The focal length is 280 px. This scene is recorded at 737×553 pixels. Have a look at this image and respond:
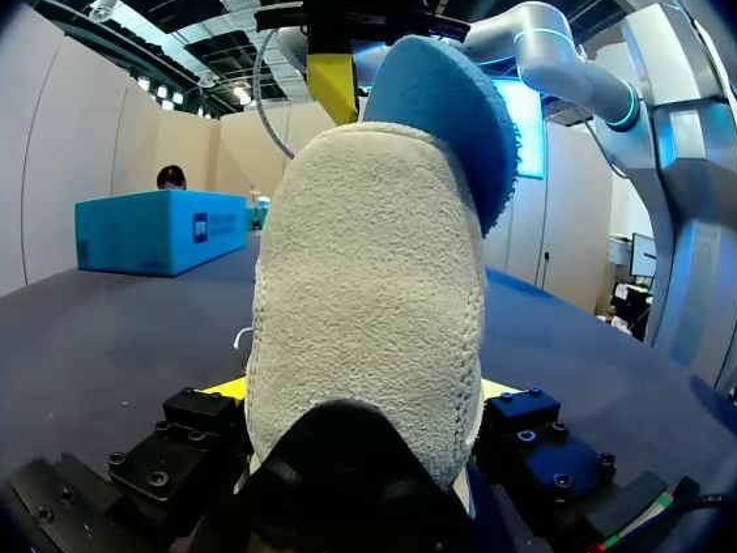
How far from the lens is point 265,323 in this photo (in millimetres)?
57

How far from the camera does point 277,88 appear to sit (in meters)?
4.542

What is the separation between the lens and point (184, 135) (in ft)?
6.374

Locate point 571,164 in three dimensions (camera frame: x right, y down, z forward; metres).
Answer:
(1.899, -1.029, 1.898)

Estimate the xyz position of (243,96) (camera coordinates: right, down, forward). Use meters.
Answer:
(-2.574, -3.725, 4.399)

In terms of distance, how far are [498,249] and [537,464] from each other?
2.398 m

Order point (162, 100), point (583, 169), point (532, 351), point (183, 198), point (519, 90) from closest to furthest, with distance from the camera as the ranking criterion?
1. point (532, 351)
2. point (183, 198)
3. point (519, 90)
4. point (583, 169)
5. point (162, 100)

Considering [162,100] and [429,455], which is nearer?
[429,455]

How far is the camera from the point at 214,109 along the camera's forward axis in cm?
440.6

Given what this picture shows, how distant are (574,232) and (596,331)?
8.060 ft

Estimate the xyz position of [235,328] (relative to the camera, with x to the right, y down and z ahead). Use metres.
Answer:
(-0.123, 0.049, 0.233)

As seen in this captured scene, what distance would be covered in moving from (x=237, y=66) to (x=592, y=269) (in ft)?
20.840

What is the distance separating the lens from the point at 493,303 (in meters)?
0.354

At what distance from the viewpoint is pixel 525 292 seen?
42.1cm

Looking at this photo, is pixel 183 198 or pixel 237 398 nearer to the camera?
pixel 237 398

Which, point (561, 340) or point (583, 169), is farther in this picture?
point (583, 169)

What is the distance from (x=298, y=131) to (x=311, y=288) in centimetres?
261.2

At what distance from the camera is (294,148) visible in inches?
88.72

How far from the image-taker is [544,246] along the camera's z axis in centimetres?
210.3

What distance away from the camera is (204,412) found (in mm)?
57

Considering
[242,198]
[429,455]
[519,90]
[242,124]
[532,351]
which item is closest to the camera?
[429,455]

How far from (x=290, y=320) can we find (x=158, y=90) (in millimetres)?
6069

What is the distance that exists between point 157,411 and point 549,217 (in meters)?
2.668
